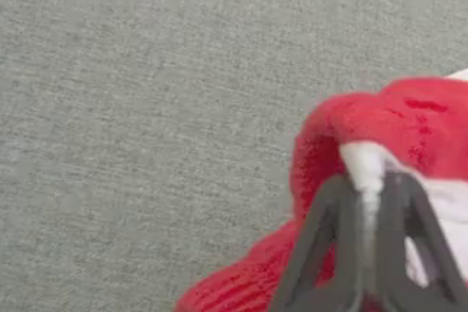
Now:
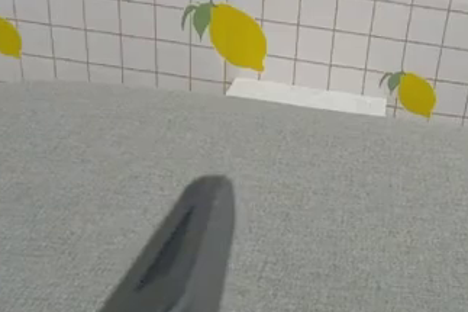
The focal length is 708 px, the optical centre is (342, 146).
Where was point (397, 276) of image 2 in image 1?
[191, 54]
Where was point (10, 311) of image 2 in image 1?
out of view
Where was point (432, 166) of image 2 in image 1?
out of view
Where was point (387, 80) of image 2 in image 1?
out of view
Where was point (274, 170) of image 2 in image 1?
out of view
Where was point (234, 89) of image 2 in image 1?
out of view
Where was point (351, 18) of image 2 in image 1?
out of view
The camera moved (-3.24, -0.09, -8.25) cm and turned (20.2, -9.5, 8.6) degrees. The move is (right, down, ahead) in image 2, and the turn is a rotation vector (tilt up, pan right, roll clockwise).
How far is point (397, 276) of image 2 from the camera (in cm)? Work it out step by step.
Same point in image 1: (191, 54)
Lens distortion: small
With the camera's turn undone = (191, 54) rotated by (-20.2, 9.5, -8.6) degrees = (316, 321)
Shift in x = 316 - 397 = -81 px
Pixels from centre = 316 - 342 = -26 px
Depth = (focal length * move right - pixels from centre * move ahead) / shift = (708 * (-3.24) - (-26) * (-8.25)) / (-81) = (-2293.92 - 214.5) / (-81) = -2508.42 / (-81) = 31.0 cm
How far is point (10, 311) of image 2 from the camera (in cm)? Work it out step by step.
Same point in image 1: out of view, so can't triangulate
Depth by eye: about 27.8 cm
